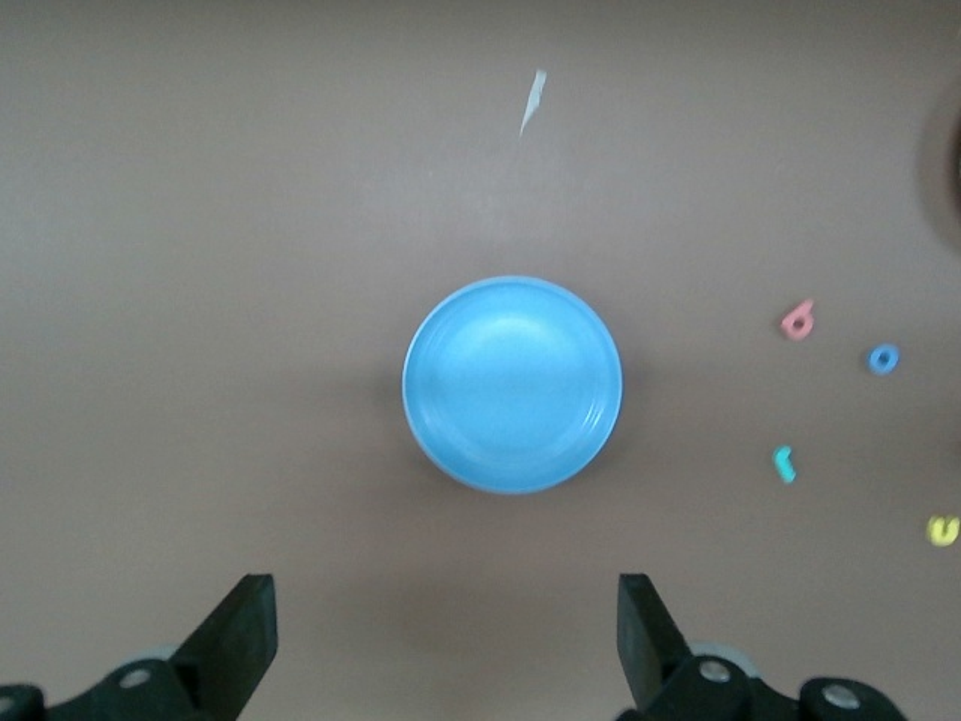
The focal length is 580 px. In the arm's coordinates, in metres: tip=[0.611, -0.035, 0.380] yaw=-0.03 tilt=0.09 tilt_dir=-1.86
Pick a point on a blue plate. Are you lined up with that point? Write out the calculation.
Blue plate: at (512, 368)
Where the gripper would land: (483, 363)
Offset right in the picture ≈ 0.027 m
Offset up in the picture ≈ -0.004 m
Picture right, in the arm's axes = (cos(yaw), sin(yaw)) = (cos(-0.03), sin(-0.03)) = (1.000, -0.030)
Picture up, in the arm's axes = (-sin(yaw), cos(yaw)) = (0.030, 1.000)
Move = offset right × picture right + offset up × picture up = 0.027 × (1.000, -0.030) + (-0.004) × (0.030, 1.000) = (0.027, -0.005) m
New position = tip + move = (0.611, -0.035) + (0.027, -0.005) = (0.638, -0.040) m
Length of the move = √(0.027² + (-0.005)²) = 0.027 m
Lined up (within 0.02 m)? 0.027 ≥ 0.02, so no
